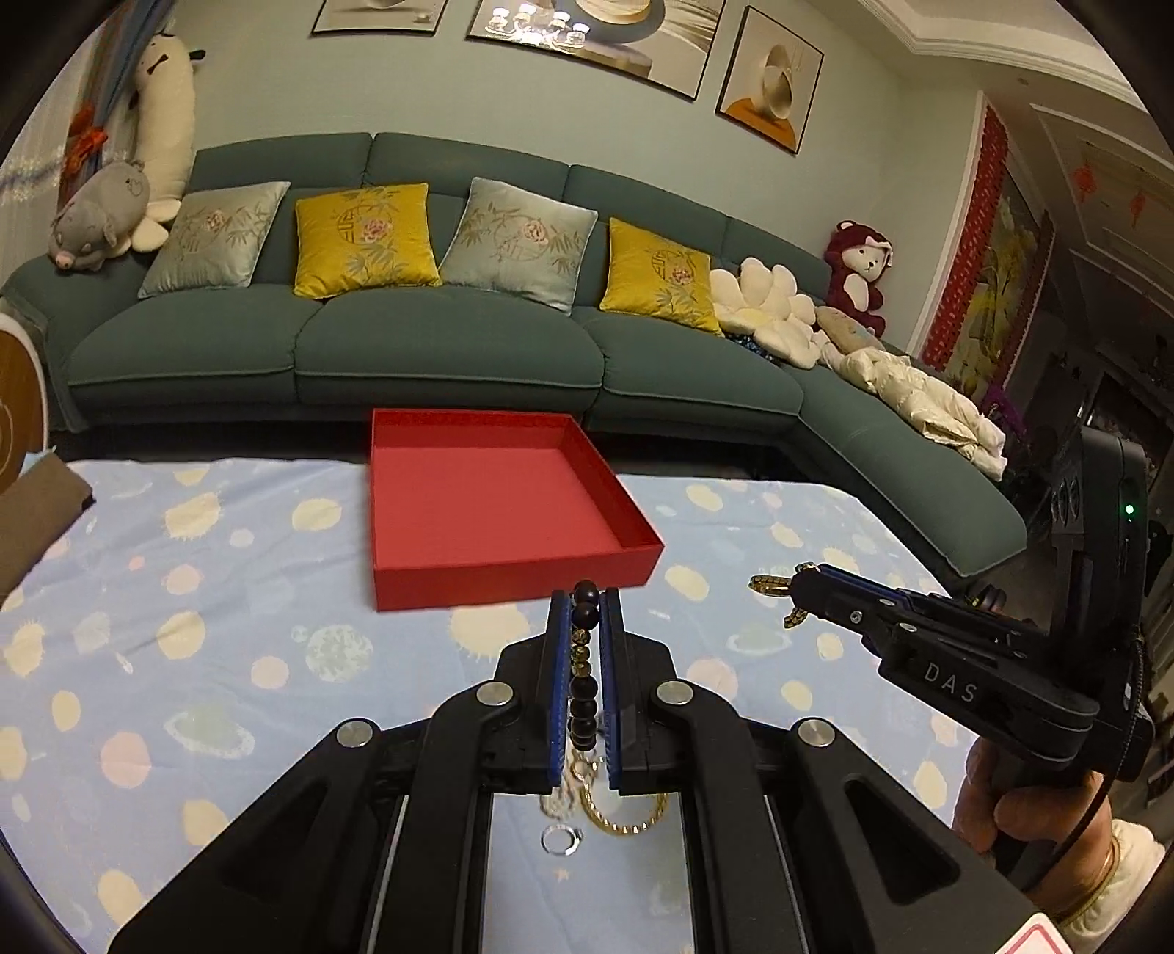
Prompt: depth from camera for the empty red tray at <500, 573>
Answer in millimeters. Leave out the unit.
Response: 335

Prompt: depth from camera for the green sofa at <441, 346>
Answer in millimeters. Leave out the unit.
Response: 898

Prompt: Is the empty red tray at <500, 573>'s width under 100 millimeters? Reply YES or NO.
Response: NO

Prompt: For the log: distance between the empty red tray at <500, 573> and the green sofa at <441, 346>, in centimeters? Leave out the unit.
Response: 72.1

